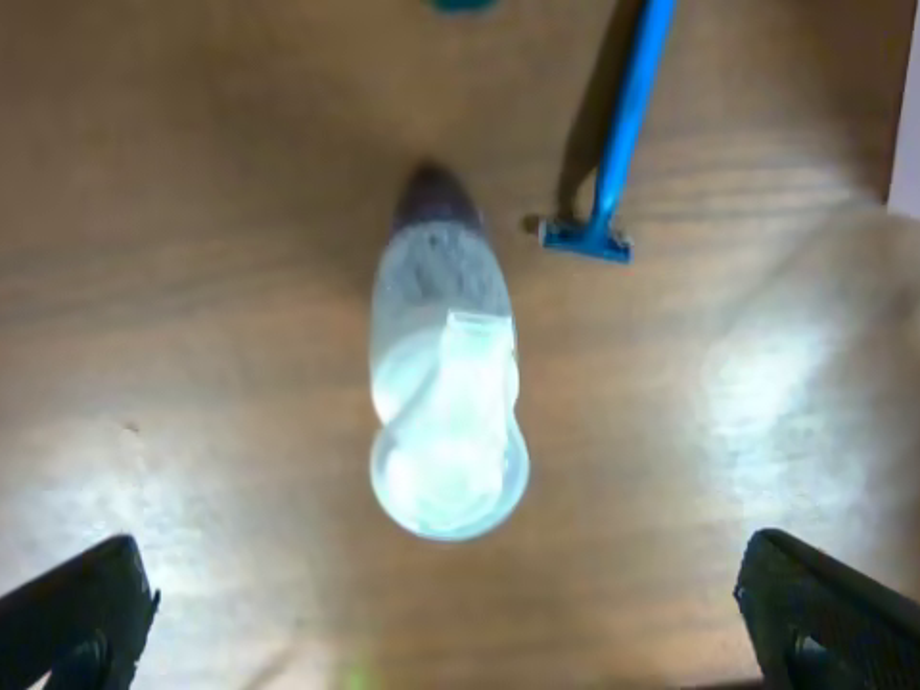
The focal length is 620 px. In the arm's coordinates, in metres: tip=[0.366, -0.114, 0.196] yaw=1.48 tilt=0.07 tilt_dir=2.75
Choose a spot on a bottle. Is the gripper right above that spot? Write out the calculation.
Bottle: pixel (447, 457)
Going straight down, the gripper lands at: (444, 428)
Gap right in the image ≈ 0.001 m
Gap up in the image ≈ -0.007 m
Image right, in the arm's axes = (cos(yaw), sin(yaw)) = (cos(1.48), sin(1.48)) = (0.091, 0.996)
Image up, in the arm's axes = (-sin(yaw), cos(yaw)) = (-0.996, 0.091)
Move = gap right * image right + gap up * image up = 0.001 * (0.091, 0.996) + (-0.007) * (-0.996, 0.091) = (0.007, 0.000) m
Target = tip + move = (0.366, -0.114) + (0.007, 0.000) = (0.373, -0.114) m
Length of the move = sqrt(0.007^2 + 0.000^2) = 0.007 m
Lined up (within 0.02 m)? 0.007 < 0.02, so yes
